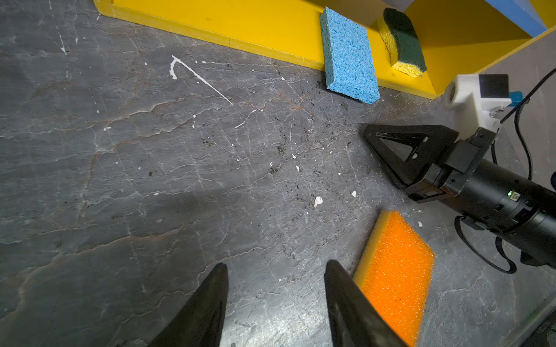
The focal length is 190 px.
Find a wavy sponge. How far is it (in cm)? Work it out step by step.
Position in the image: (396, 30)
Edges: (386, 47), (417, 36)
Apparent span = √((417 - 386)² + (47 - 36)²) = 33 px
Real span ≈ 6.0 cm
Depth = focal length × real span / apparent span = 190 × 6.0 / 33 = 34.5 cm
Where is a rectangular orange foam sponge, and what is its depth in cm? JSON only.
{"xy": [392, 275], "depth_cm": 18.8}
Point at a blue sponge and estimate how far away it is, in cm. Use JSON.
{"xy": [348, 57], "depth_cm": 25.8}
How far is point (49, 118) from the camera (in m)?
0.135
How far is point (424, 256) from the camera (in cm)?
21.2
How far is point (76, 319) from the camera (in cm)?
11.2
